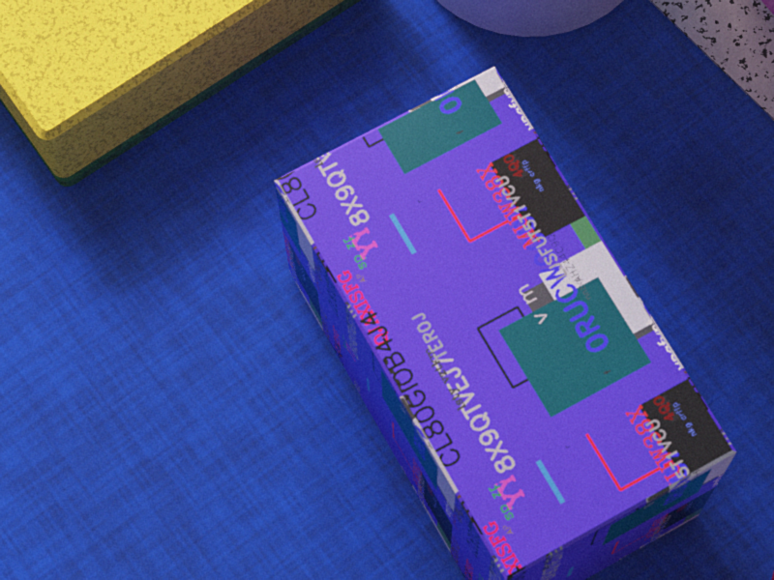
Operator: For this image, is the box at (x=498, y=341) less than 10 inches away from the camera?
(a) Yes
(b) No
Robot: (b) No
Operator: The point at (x=444, y=441) is less than 40 inches from camera, true?
(a) Yes
(b) No
Robot: (a) Yes
Operator: Estimate, in the real 3D scene, the distance from the box at (x=498, y=341) to the point at (x=103, y=69).
(a) 10 inches
(b) 17 inches
(c) 6 inches
Robot: (c) 6 inches
Operator: How far does the camera sit from the point at (x=477, y=205)?
(a) 11 inches
(b) 20 inches
Robot: (b) 20 inches
